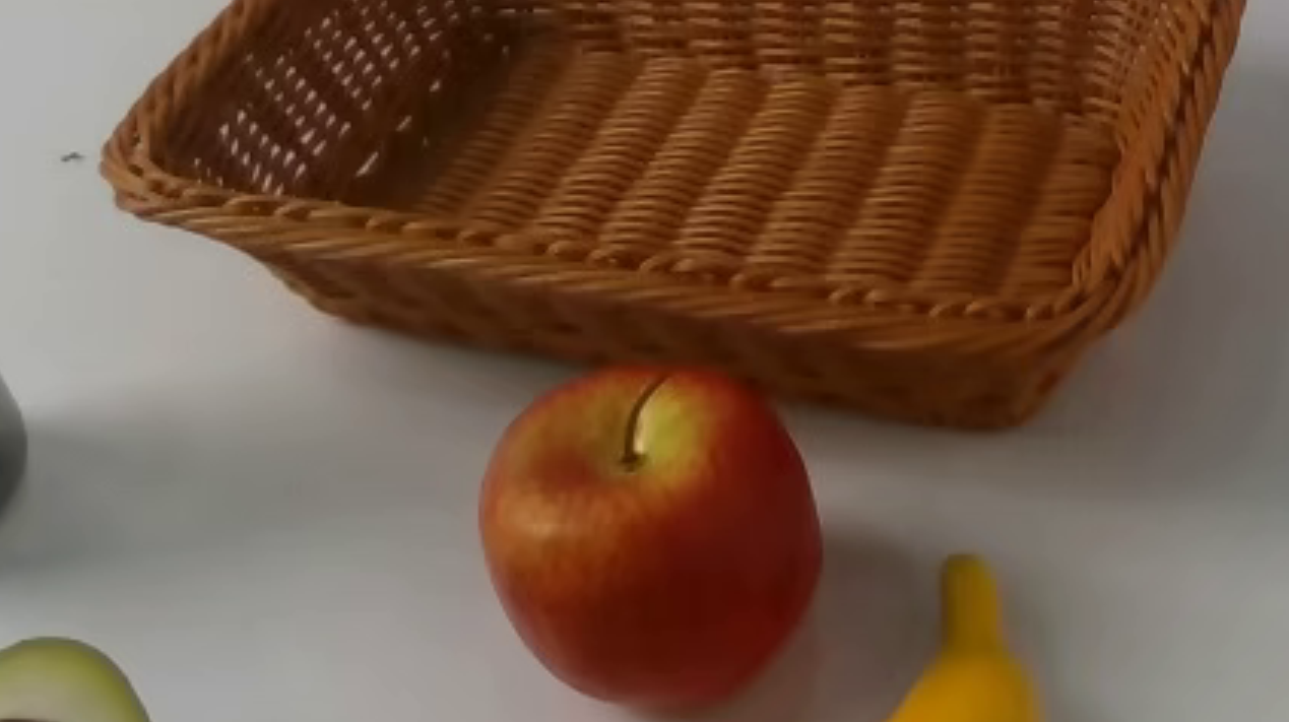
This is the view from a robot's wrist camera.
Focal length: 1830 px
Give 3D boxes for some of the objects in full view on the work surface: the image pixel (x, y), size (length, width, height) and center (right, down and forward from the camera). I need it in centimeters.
- red apple: [650, 537], [7.1, 6.5, 6.8], [0.5, 4.9, 43.5] cm

